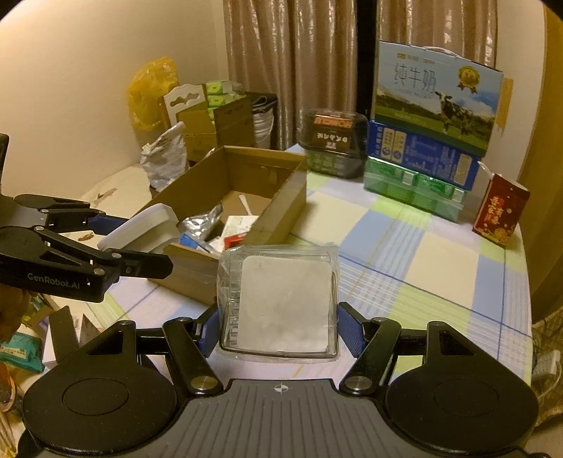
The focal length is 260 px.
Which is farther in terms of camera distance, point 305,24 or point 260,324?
point 305,24

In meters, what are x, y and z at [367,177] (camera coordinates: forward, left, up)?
(0.625, -0.222, 0.169)

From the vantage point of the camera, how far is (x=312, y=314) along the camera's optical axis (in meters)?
0.126

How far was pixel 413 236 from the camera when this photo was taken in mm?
517

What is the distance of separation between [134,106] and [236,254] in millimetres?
1677

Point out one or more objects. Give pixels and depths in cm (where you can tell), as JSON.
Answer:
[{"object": "checked tablecloth", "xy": [422, 260], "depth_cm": 46.5}, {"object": "night light", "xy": [148, 225]}, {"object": "clear plastic package shell", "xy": [282, 303]}, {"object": "box", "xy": [282, 208], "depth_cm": 45.3}]

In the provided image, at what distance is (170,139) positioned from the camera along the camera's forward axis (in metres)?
1.120

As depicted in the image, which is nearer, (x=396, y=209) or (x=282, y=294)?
(x=282, y=294)

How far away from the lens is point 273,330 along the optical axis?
0.124m

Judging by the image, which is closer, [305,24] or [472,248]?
[472,248]

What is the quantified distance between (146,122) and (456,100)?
62.66 inches

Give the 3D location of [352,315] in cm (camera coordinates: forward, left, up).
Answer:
(11.0, -3.2, -3.1)

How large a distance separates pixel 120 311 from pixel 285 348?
0.403m

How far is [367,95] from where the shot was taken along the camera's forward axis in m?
1.374

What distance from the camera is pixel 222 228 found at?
0.517m

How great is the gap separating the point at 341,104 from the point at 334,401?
1740 mm

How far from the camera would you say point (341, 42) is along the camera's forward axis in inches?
47.39

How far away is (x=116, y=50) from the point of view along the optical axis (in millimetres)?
1051
